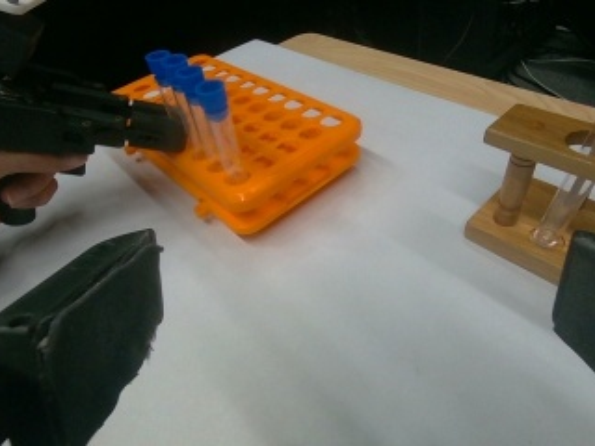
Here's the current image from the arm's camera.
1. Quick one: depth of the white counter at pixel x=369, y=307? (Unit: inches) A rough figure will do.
About 10 in.
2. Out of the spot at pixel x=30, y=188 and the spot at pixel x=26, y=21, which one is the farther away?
The spot at pixel x=30, y=188.
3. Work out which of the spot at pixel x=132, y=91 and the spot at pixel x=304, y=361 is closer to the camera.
The spot at pixel x=304, y=361.
